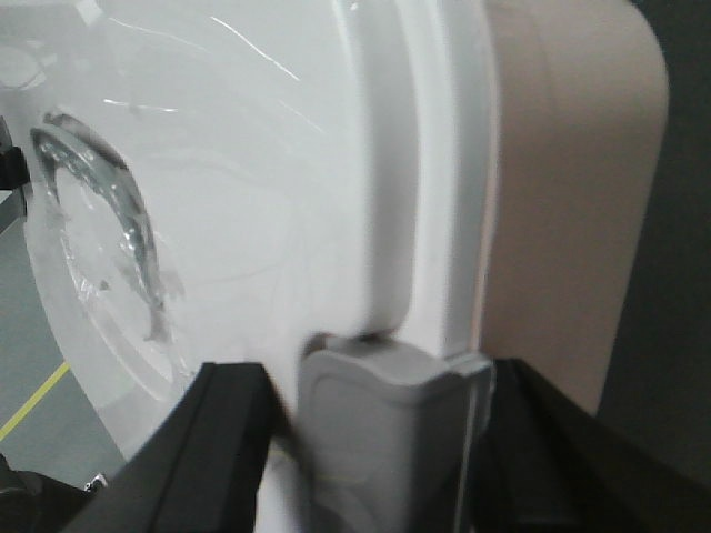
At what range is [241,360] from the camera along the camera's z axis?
0.424ft

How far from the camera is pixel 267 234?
0.355ft

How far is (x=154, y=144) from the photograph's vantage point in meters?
0.137

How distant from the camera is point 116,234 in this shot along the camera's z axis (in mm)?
181

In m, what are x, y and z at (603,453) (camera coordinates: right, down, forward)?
(0.035, 0.029, 0.077)

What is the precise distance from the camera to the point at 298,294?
0.102 metres

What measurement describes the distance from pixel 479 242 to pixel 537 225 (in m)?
0.012

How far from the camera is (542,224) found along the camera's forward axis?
0.302ft

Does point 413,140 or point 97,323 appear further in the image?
point 97,323

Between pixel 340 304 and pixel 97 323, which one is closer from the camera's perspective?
pixel 340 304

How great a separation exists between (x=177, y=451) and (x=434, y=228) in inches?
1.98

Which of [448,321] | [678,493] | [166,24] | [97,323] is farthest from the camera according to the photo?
[97,323]

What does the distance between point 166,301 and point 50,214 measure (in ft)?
0.431

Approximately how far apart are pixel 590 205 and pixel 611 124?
1.4 centimetres

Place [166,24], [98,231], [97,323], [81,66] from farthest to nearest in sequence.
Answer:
[97,323] → [98,231] → [81,66] → [166,24]

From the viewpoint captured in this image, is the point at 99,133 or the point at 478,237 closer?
the point at 478,237

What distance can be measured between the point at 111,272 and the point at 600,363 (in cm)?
16.8

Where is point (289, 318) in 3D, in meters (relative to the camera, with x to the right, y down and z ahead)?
(-0.013, 0.014, 0.106)

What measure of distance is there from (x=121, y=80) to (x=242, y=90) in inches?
2.21

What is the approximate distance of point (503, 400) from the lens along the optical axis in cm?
9.2

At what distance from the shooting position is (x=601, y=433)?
0.271 feet

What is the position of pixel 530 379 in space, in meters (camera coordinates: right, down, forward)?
(0.030, 0.022, 0.094)

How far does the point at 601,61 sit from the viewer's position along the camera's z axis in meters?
0.089
